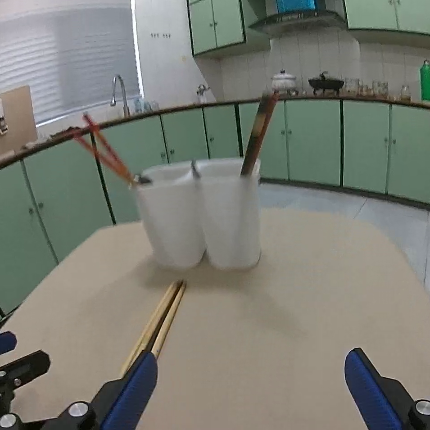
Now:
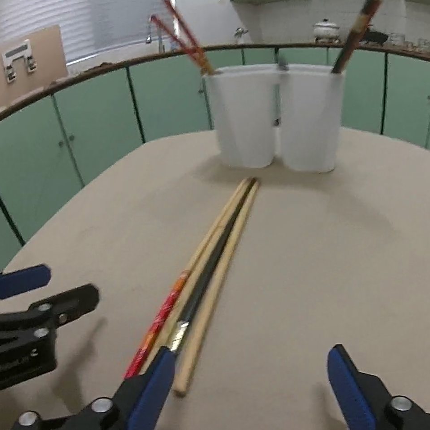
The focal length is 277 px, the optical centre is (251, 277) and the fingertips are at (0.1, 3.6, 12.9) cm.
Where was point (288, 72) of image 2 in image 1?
[201, 181]
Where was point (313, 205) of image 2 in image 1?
[229, 310]
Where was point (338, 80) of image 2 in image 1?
[249, 183]
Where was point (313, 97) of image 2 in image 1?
[226, 203]
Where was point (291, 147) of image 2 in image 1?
[214, 248]
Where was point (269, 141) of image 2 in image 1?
[195, 240]
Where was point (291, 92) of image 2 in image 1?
[205, 200]
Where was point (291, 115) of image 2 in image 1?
[210, 221]
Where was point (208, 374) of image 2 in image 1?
out of view
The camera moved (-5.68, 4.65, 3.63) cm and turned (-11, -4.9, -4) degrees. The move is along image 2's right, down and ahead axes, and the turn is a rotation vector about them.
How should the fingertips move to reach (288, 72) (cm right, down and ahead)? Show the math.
In image 1: (201, 181)
Lens distortion: too large to triangulate
Depth ≈ 21.2 cm
Right of the camera ≈ 3.6 cm
Down from the camera ≈ -19.7 cm
Offset = (right, down, depth) - fingertips = (3.6, -19.7, 21.2) - (0.1, 3.6, 12.9) = (3.5, -23.3, 8.3) cm
Between the fingers? no
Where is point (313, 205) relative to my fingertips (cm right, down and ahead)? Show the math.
In image 1: (229, 310)
Lens distortion: small
Without the rotation = (229, 310) rotated by (11, 4.9, 4) degrees = (252, 256)
Parallax in x = 252 - 313 = -61 px
Pixels from centre = 252 - 251 = 1 px
Depth = (focal length × move right - pixels from centre × move ahead) / parallax = (277 × (-5.68) - 1 × 3.63) / (-61) = (-1573.36 - 3.63) / (-61) = -1576.99 / (-61) = 25.9 cm
Right of the camera ≈ 6.0 cm
Down from the camera ≈ -7.1 cm
Offset = (right, down, depth) - fingertips = (6.0, -7.1, 25.9) - (0.1, 3.6, 12.9) = (5.9, -10.7, 13.0) cm
Between the fingers? no
